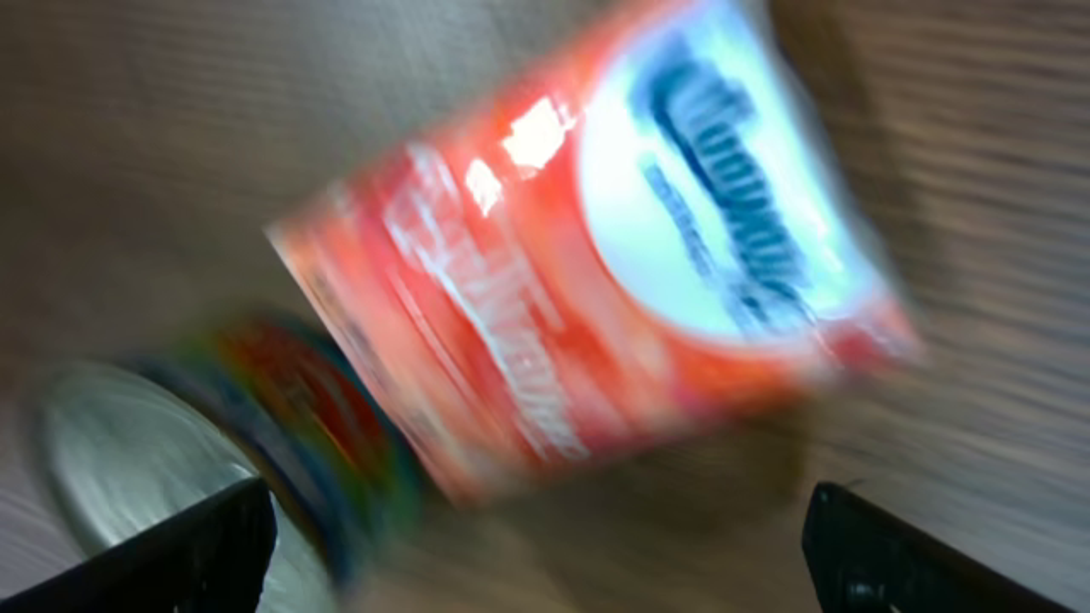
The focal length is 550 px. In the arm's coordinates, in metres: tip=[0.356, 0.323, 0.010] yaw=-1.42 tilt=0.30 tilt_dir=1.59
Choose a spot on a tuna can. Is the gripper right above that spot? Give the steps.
Tuna can: at (225, 407)
Going straight down, the gripper lands at: (567, 442)
Error right in the image ≈ -0.054 m
Error up in the image ≈ 0.014 m
Image right, in the arm's axes = (cos(yaw), sin(yaw)) = (cos(-1.42), sin(-1.42)) = (0.150, -0.989)
Image up, in the arm's axes = (-sin(yaw), cos(yaw)) = (0.989, 0.150)
Move = error right * image right + error up * image up = -0.054 * (0.150, -0.989) + 0.014 * (0.989, 0.150) = (0.006, 0.056) m
New position = tip + move = (0.356, 0.323) + (0.006, 0.056) = (0.362, 0.379) m
Distance to move = sqrt(0.006^2 + 0.056^2) = 0.056 m
Lined up (within 0.02 m)? 0.056 >= 0.02, so no
